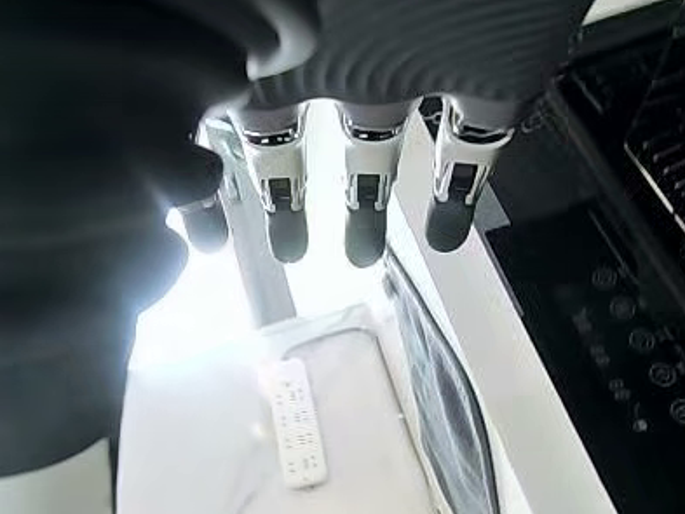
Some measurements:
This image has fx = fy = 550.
Who's closer to the camera, the surface at x=607, y=380 or the surface at x=293, y=107? Use a full sentence.
Between the surface at x=607, y=380 and the surface at x=293, y=107, the one that comes first in depth is the surface at x=293, y=107.
What is the depth value of the surface at x=135, y=324? Use a full sentence.
The z-distance from the camera to the surface at x=135, y=324 is 0.068 m.
How far away from the viewer does the surface at x=626, y=18 sit? Use a full sentence.
The surface at x=626, y=18 lies at roughly 0.508 m from the camera.
Depth of the surface at x=576, y=473 from the viewer? Use a full sentence.
The distance from the camera to the surface at x=576, y=473 is 0.295 m.
Where along the depth axis is the surface at x=305, y=453, counting from the camera? Use a full sentence.
The depth of the surface at x=305, y=453 is 0.815 m.
How far do you reckon the surface at x=626, y=18 is from the surface at x=135, y=324? Use a full sentence.
The distance from the surface at x=626, y=18 to the surface at x=135, y=324 is 0.553 m.
